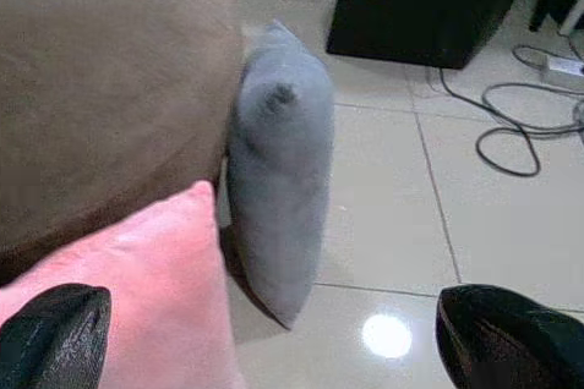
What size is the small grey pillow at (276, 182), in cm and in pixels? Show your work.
True span ≈ 41.1 cm
Edges: (267, 307), (289, 32)
Apparent span = sqrt((289 - 267)^2 + (307 - 32)^2) = 276 px
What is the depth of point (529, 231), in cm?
96.7
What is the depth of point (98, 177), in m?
0.48
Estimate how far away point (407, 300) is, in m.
0.85
